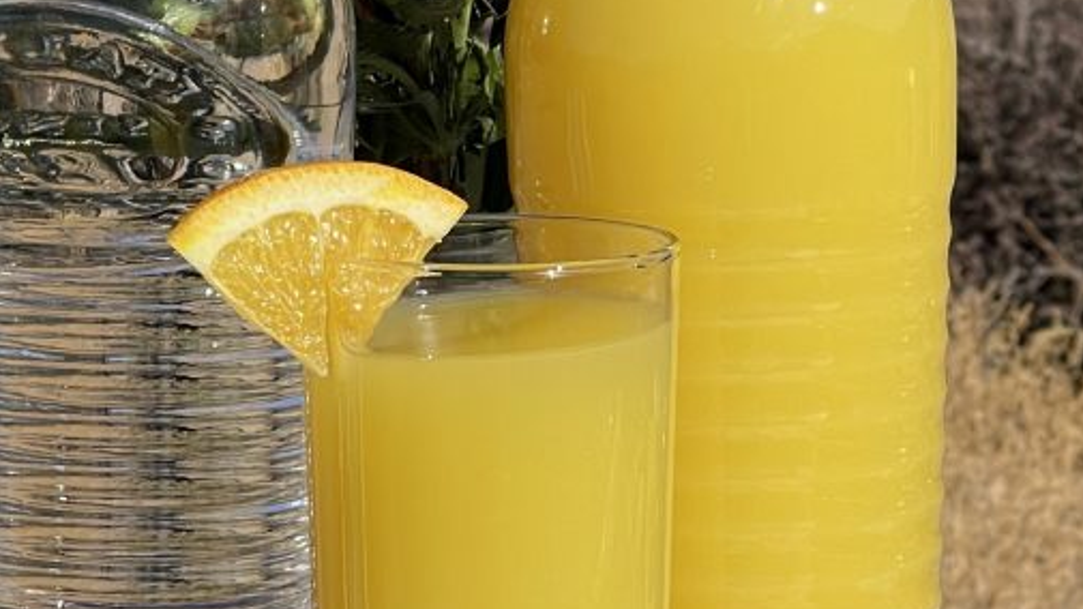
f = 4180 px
Can you tell whether the orange slice @ (316, 245) is broader than 3 centimetres? (yes/no)
Answer:
yes
camera to the bottle filled with orange juice @ (773, 194) distance pls
Answer:
approx. 83.8 centimetres
Measure the orange slice @ (316, 245) to the bottle filled with orange juice @ (773, 194), straight line.
Answer:
approx. 10.2 centimetres
Give the depth of the orange slice @ (316, 245) relative to the camera.
Answer:
approx. 79.2 centimetres
